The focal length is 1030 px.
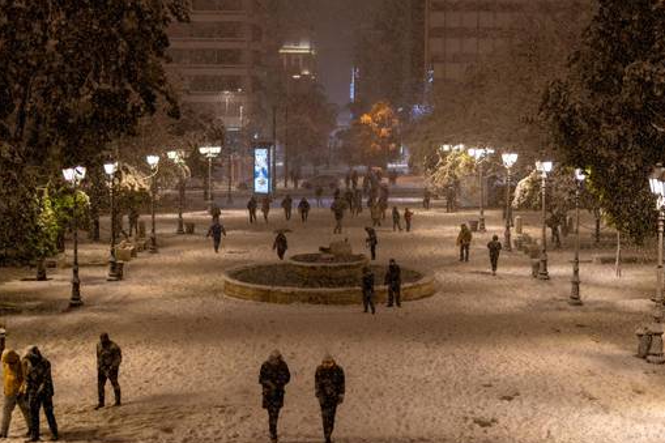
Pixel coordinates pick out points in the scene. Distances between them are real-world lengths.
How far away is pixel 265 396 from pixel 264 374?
310mm

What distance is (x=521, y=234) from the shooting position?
145 ft

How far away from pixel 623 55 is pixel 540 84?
19.1 m

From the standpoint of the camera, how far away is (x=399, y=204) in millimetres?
72340

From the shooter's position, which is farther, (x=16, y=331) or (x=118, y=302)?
(x=118, y=302)

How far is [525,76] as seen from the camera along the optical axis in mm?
51845

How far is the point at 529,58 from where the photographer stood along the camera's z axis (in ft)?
175

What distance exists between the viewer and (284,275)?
30926 mm

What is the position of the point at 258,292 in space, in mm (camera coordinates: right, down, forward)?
(-2026, 1919, 28168)

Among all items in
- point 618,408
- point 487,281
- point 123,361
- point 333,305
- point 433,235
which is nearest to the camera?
point 618,408

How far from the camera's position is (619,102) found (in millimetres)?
26962

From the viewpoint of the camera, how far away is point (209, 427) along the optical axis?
50.9 feet

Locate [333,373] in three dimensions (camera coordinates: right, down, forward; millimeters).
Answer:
(18, 2077, 14196)

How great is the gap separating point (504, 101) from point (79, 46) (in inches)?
1336

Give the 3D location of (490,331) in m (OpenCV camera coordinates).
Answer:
(3.65, 2.53, 23.85)

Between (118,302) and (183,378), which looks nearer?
(183,378)

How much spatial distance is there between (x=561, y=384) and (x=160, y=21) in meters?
12.2

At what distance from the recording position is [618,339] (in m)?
23.1

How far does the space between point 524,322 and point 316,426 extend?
35.7 ft

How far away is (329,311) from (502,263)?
41.9 ft

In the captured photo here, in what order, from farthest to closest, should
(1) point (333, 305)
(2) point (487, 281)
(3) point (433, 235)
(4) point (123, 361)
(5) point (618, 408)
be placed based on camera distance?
(3) point (433, 235), (2) point (487, 281), (1) point (333, 305), (4) point (123, 361), (5) point (618, 408)

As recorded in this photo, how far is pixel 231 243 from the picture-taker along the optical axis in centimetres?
4329

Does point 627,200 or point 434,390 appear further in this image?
point 627,200
